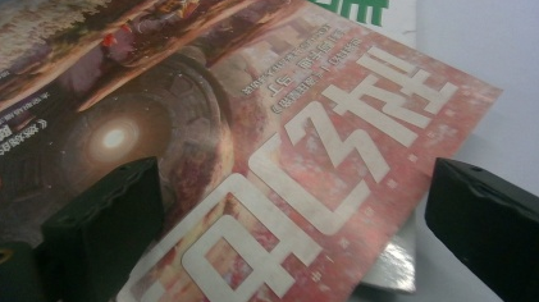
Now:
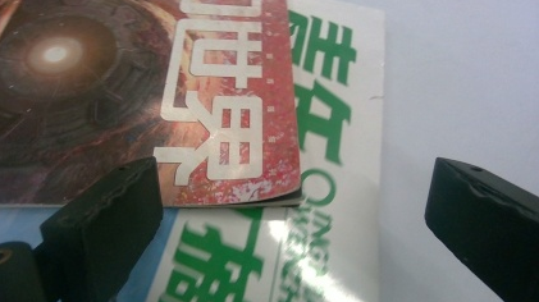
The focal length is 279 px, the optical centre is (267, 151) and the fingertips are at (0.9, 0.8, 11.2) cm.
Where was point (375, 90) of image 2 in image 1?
[409, 25]
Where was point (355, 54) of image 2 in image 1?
[387, 2]
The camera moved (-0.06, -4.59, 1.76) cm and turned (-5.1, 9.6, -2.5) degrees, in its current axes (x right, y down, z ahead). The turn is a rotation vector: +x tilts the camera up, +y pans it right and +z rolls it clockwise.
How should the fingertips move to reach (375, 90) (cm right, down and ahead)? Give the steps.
Match in image 1: (409, 25)
Lens distortion: small
With the camera's turn undone = (409, 25) rotated by (5.1, -9.6, 2.5) degrees = (364, 9)
Shift in y = 9 - 90 = -81 px
Pixels from centre = 9 - 151 = -142 px
Depth = (focal length * move down - pixels from centre * move ahead) / shift = (279 * (-4.59) - (-142) * 1.76) / (-81) = (-1280.61 - (-249.92)) / (-81) = -1030.69 / (-81) = 12.7 cm
Right of the camera = (x - centre x) * depth / focal length = (375 - 267) * 12.7 / 279 = 4.9 cm
Down from the camera = (y - centre y) * depth / focal length = (90 - 151) * 12.7 / 279 = -2.8 cm
From the fingertips = (right, down, depth) - fingertips = (4.9, -2.8, 12.7) - (0.9, 0.8, 11.2) = (4.0, -3.6, 1.5) cm
Is that point where the fingertips would close? no
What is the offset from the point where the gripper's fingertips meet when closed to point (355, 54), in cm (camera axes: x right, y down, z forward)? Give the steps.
Match in image 1: (387, 2)
Lens distortion: small
With the camera's turn undone = (387, 2) rotated by (5.1, -9.6, 2.5) degrees = (346, -17)
Shift in y = -17 - 54 = -71 px
Pixels from centre = -17 - 151 = -168 px
Depth = (focal length * move down - pixels from centre * move ahead) / shift = (279 * (-4.59) - (-168) * 1.76) / (-71) = (-1280.61 - (-295.68)) / (-71) = -984.93 / (-71) = 13.9 cm
Right of the camera = (x - centre x) * depth / focal length = (355 - 267) * 13.9 / 279 = 4.4 cm
Down from the camera = (y - centre y) * depth / focal length = (54 - 151) * 13.9 / 279 = -4.8 cm
From the fingertips = (right, down, depth) - fingertips = (4.4, -4.8, 13.9) - (0.9, 0.8, 11.2) = (3.5, -5.6, 2.7) cm
Is that point where the fingertips would close? no
